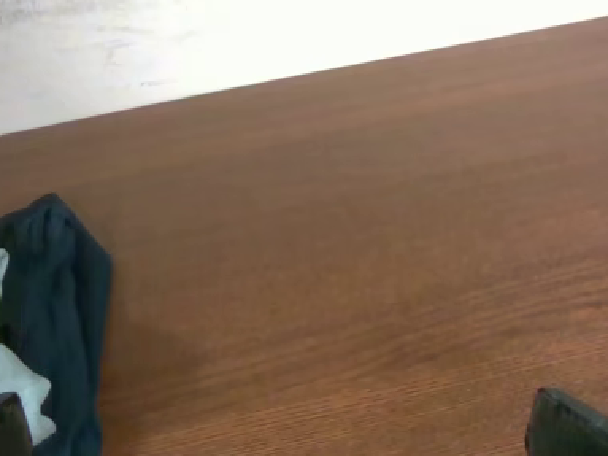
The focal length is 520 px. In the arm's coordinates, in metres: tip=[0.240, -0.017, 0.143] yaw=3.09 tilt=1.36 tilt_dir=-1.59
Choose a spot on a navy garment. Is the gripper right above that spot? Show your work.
Navy garment: at (56, 282)
Spot straight below the gripper: below the picture
Offset right in the picture ~ -0.156 m
Offset up in the picture ~ 0.175 m
Picture right, in the arm's axes = (cos(yaw), sin(yaw)) = (cos(3.09), sin(3.09)) = (-0.999, 0.052)
Picture up, in the arm's axes = (-sin(yaw), cos(yaw)) = (-0.052, -0.999)
Move = offset right * picture right + offset up * picture up = -0.156 * (-0.999, 0.052) + 0.175 * (-0.052, -0.999) = (0.147, -0.183) m
Goal = tip + move = (0.240, -0.017) + (0.147, -0.183) = (0.387, -0.200) m
Length of the move = sqrt(0.147**2 + (-0.183)**2) = 0.235 m
Lined up (within 0.02 m)? 0.235 >= 0.02, so no
